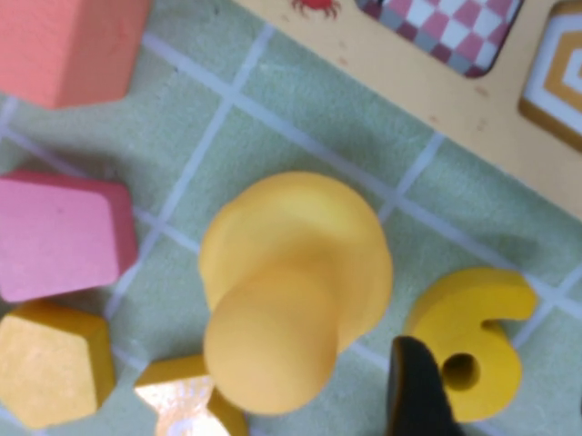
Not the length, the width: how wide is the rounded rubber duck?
I'd say 0.047 m.
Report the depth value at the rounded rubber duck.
Roughly 0.120 m.
